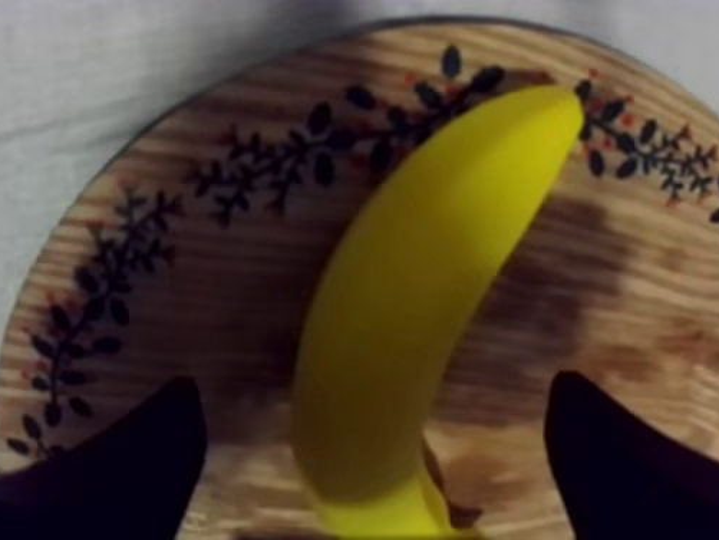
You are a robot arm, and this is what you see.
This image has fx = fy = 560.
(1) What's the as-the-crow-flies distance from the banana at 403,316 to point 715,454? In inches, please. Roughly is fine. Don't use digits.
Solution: Seven inches.
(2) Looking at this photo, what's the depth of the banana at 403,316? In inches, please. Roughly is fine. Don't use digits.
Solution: Four inches.
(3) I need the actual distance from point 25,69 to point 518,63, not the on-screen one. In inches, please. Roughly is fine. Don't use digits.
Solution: Five inches.
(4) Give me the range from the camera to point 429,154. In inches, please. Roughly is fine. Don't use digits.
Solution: Four inches.
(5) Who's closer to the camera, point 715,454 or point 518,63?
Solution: Point 518,63.
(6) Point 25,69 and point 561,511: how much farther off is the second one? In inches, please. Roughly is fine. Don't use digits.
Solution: Three inches.
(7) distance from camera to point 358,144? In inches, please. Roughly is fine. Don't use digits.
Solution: Five inches.
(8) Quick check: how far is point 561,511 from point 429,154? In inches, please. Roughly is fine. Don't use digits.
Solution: Six inches.
